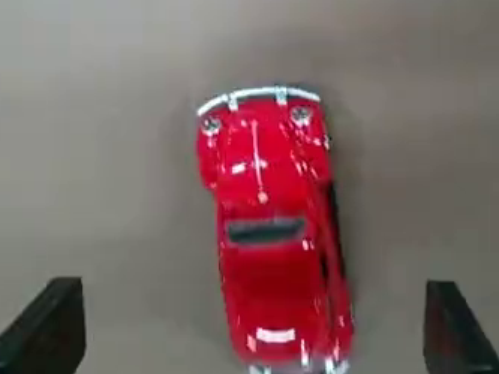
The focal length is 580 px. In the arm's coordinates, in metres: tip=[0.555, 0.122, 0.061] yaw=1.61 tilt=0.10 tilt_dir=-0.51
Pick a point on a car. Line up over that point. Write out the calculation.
Car: pixel (267, 237)
Spot straight below the gripper: (269, 239)
Error right in the image ≈ -0.001 m
Error up in the image ≈ 0.000 m
Image right, in the arm's axes = (cos(yaw), sin(yaw)) = (cos(1.61), sin(1.61)) = (-0.039, 0.999)
Image up, in the arm's axes = (-sin(yaw), cos(yaw)) = (-0.999, -0.039)
Move = error right × image right + error up × image up = -0.001 × (-0.039, 0.999) + 0.000 × (-0.999, -0.039) = (0.000, -0.001) m
Target = tip + move = (0.555, 0.122) + (0.000, -0.001) = (0.555, 0.121) m
Distance to move = √(0.000² + (-0.001)²) = 0.001 m
Lined up before the move (within 0.02 m)? 0.001 < 0.02, so yes
